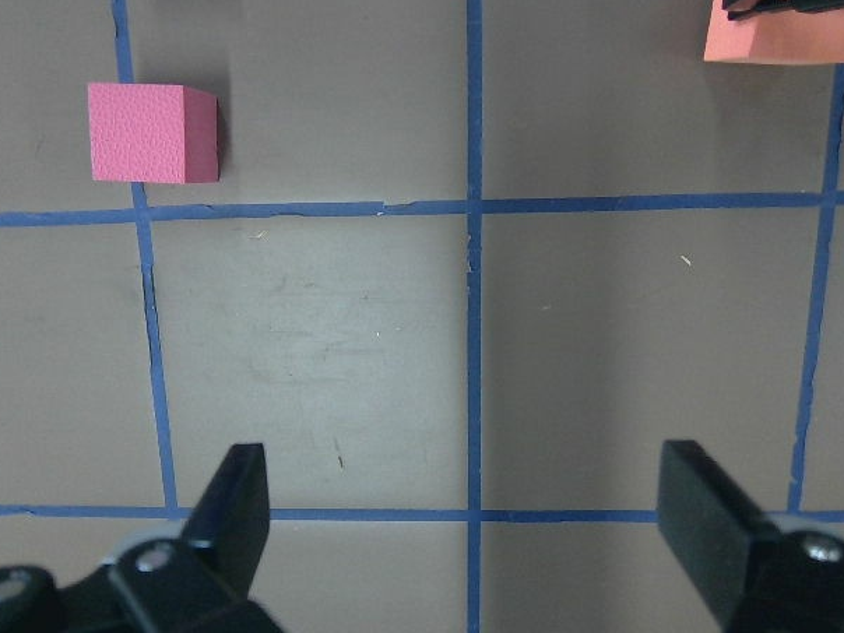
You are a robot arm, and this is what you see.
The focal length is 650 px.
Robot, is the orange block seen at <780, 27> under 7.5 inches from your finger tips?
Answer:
No.
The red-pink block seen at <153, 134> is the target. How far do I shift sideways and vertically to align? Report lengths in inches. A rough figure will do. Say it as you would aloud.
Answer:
Left: seven inches / up: three inches.
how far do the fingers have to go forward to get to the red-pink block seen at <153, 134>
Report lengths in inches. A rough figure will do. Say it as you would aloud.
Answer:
Ten inches.
